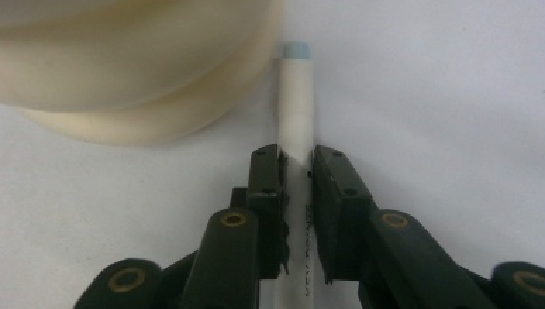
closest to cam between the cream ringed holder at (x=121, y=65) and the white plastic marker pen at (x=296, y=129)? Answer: the cream ringed holder
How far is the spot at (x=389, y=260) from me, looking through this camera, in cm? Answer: 6.2cm
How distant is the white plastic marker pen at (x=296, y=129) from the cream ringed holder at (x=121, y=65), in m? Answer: 0.050m
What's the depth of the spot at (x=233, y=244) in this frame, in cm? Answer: 6.3cm
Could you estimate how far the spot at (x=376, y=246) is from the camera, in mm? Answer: 68mm
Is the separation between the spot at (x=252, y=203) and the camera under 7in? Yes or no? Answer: yes
